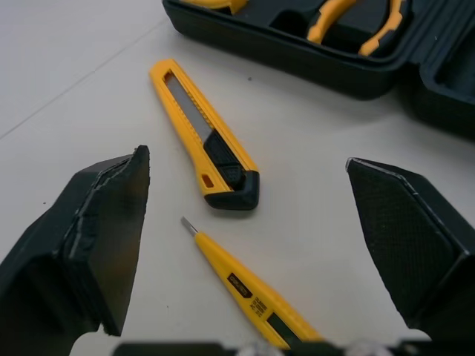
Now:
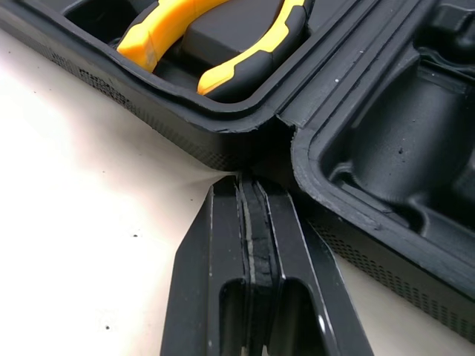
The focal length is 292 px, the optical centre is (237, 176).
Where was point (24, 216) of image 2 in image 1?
[279, 105]
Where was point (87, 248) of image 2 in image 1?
[313, 117]
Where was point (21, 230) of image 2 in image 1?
[278, 110]
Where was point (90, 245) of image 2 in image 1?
[314, 116]
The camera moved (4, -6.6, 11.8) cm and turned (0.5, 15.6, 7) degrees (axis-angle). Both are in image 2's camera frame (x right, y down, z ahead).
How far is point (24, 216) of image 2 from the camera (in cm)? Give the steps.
Match in image 1: (279, 105)
Lens distortion: small
With the camera's turn undone = (279, 105) rotated by (-0.5, -15.6, -7) degrees = (190, 108)
Disparity in x = 190 - 24 = 166 px
Pixels from centre = 190 - 237 = -47 px
Depth = (focal length * move right - pixels from centre * move ahead) / disparity = (292 * 4 - (-47) * 11.8) / 166 = (1168 - (-554.6)) / 166 = 1722.6 / 166 = 10.4 cm
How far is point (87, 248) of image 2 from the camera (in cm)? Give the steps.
Match in image 1: (313, 117)
Lens distortion: small
With the camera's turn undone = (313, 117) rotated by (-0.5, -15.6, -7) degrees = (225, 118)
Disparity in x = 225 - 87 = 138 px
Pixels from centre = 225 - 237 = -12 px
Depth = (focal length * move right - pixels from centre * move ahead) / disparity = (292 * 4 - (-12) * 11.8) / 138 = (1168 - (-141.6)) / 138 = 1309.6 / 138 = 9.5 cm
